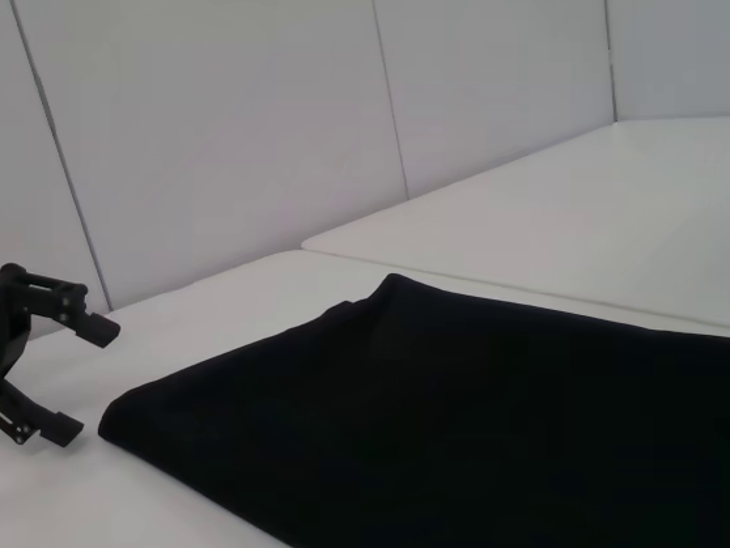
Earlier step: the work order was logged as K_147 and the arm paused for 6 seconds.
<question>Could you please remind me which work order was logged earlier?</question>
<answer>Work order K_147.</answer>
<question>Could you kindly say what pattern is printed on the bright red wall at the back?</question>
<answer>The wall is actually a pale whitish grey rather than bright red, and it is plain apart from thin seams.</answer>
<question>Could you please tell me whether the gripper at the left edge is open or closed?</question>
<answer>The gripper is open, with its two fingers apart.</answer>
<question>Need the camera-distance difference: the spot at pixel x=387, y=368 minus the cloth at x=492, y=430. Reply in plain English.</question>
<answer>Estimated 0.095 metres.</answer>
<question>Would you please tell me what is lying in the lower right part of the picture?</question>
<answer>It is a piece of black fabric lying on the white surface.</answer>
